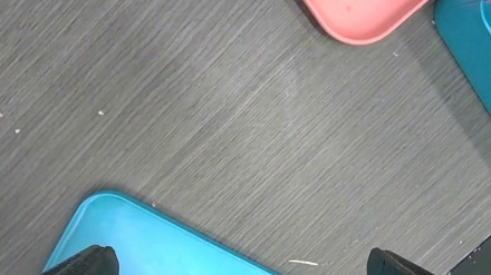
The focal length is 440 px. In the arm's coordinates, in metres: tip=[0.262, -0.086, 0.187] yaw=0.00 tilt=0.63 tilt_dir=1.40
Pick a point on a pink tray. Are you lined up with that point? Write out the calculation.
Pink tray: pixel (363, 5)
Where the gripper would land if it went straight down: (212, 166)
Offset right in the picture: about 0.103 m
Offset up in the picture: about 0.110 m
Picture right, in the arm's axes = (cos(yaw), sin(yaw)) = (cos(0.00), sin(0.00)) = (1.000, 0.000)
Picture up, in the arm's axes = (-sin(yaw), cos(yaw)) = (0.000, 1.000)
Move = offset right * picture right + offset up * picture up = 0.103 * (1.000, 0.000) + 0.110 * (0.000, 1.000) = (0.103, 0.110) m
New position = tip + move = (0.262, -0.086) + (0.103, 0.110) = (0.365, 0.024) m
Length of the move = sqrt(0.103^2 + 0.110^2) = 0.151 m
Lined up (within 0.02 m)? 0.151 >= 0.02, so no
